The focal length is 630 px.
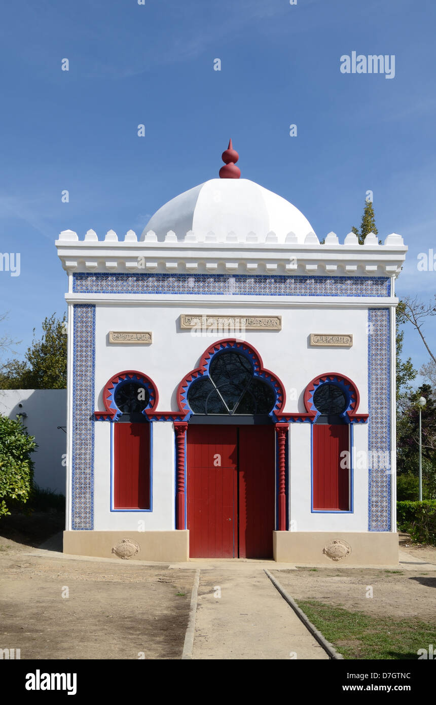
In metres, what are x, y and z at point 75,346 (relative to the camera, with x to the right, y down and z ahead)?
(-2.99, -0.13, 13.12)

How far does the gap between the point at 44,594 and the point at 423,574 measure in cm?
694

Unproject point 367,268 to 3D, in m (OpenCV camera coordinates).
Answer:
(3.15, -1.78, 13.23)

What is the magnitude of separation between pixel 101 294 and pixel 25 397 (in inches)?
251

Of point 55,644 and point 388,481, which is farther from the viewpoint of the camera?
point 388,481

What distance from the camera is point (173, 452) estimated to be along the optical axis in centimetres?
1298

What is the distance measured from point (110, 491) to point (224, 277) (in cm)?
502

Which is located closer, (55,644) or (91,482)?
(55,644)

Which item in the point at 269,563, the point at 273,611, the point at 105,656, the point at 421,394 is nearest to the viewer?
the point at 105,656

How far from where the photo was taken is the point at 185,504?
514 inches

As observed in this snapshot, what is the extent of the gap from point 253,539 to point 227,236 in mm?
6432

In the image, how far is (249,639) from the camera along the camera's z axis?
23.1ft

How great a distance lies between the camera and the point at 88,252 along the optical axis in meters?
13.1

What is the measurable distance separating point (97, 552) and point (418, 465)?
14683mm

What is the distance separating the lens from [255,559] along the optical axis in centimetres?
1312

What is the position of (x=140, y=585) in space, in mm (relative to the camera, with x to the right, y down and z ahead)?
(-1282, 3829, 10328)

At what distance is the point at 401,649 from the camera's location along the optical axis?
256 inches

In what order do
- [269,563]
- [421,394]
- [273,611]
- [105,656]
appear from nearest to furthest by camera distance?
1. [105,656]
2. [273,611]
3. [269,563]
4. [421,394]

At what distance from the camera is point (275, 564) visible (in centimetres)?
1250

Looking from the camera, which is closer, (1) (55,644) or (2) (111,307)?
(1) (55,644)

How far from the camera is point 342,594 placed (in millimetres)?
9734

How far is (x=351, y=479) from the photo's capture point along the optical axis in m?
13.0
